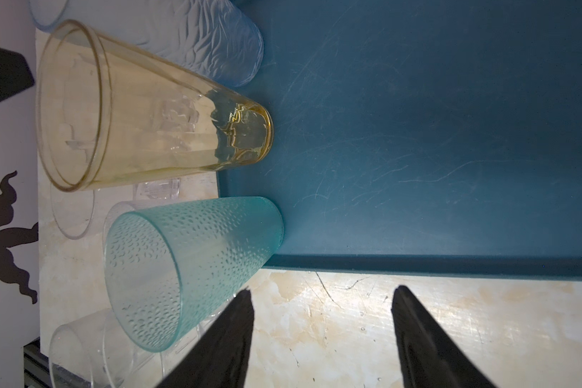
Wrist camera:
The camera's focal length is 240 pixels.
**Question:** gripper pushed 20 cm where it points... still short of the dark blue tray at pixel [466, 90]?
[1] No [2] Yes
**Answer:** [1]

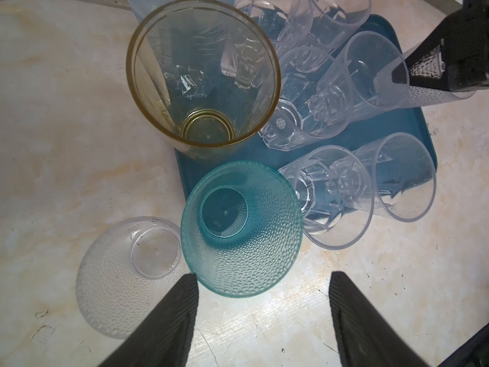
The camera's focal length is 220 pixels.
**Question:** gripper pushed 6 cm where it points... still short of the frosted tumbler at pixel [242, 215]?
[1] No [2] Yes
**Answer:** [2]

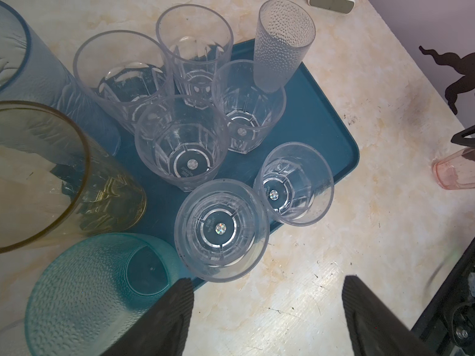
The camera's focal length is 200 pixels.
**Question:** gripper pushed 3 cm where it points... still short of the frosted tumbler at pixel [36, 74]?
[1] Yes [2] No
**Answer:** [1]

